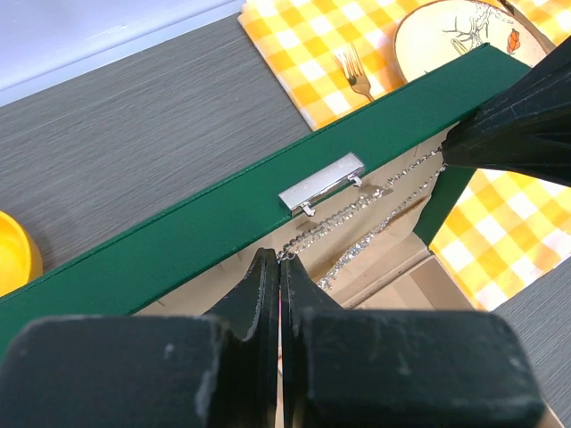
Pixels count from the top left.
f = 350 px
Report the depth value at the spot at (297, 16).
43.3 centimetres
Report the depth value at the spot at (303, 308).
8.5 centimetres
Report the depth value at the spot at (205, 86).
39.5 centimetres
